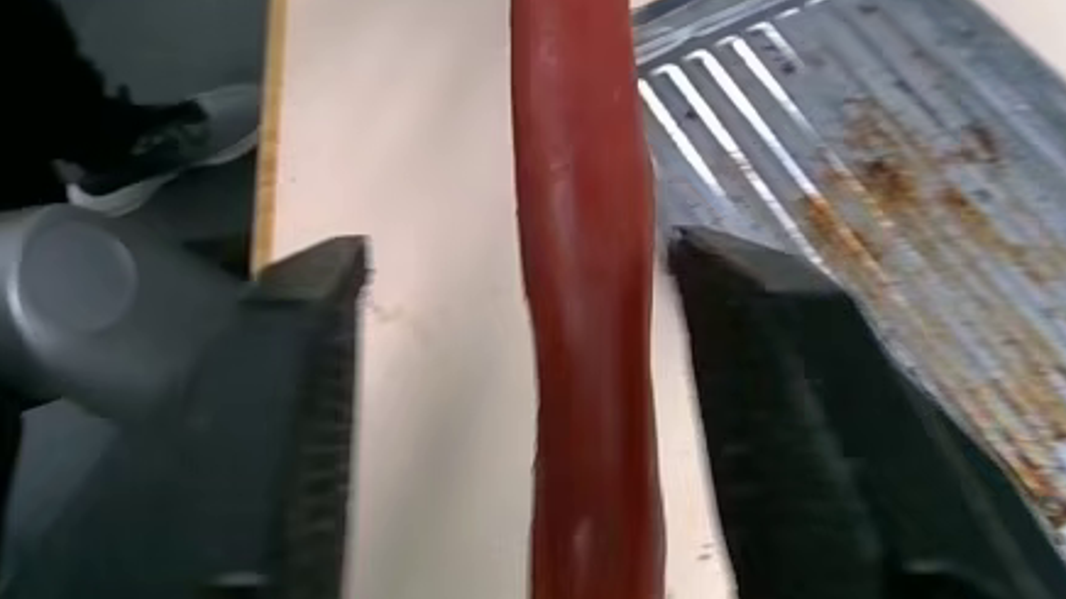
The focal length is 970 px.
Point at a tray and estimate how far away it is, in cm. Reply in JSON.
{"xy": [847, 116], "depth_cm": 30.4}
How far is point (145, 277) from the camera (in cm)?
45.7
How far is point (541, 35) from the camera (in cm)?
11.4
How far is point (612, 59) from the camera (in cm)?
11.3
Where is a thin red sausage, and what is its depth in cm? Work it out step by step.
Position in the image: (580, 157)
Opposite edges: (527, 290), (649, 286)
Span in pixels = sqrt((649 - 527)^2 + (290 - 286)^2) = 122 px
Physical span ≈ 1.3 cm
Depth = focal length * physical span / span in pixels = 970 * 1.3 / 122 = 10.3 cm
